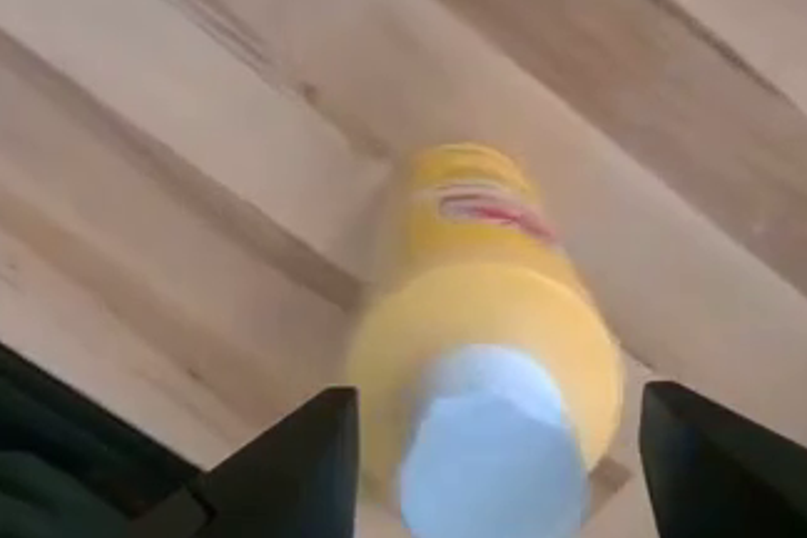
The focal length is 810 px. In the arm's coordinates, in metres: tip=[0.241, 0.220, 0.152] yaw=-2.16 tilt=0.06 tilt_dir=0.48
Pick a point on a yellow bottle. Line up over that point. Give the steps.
Yellow bottle: pixel (484, 357)
Going straight down, the gripper lands at: (516, 411)
Offset right in the image ≈ -0.004 m
Offset up in the image ≈ 0.003 m
Image right, in the arm's axes = (cos(yaw), sin(yaw)) = (cos(-2.16), sin(-2.16)) = (-0.556, -0.831)
Image up, in the arm's axes = (-sin(yaw), cos(yaw)) = (0.831, -0.556)
Move = offset right × image right + offset up × image up = -0.004 × (-0.556, -0.831) + 0.003 × (0.831, -0.556) = (0.005, 0.002) m
Goal = tip + move = (0.241, 0.220) + (0.005, 0.002) = (0.246, 0.222) m
Length of the move = √(0.005² + 0.002²) = 0.005 m
Already lined up (within 0.02 m)? 0.005 < 0.02, so yes
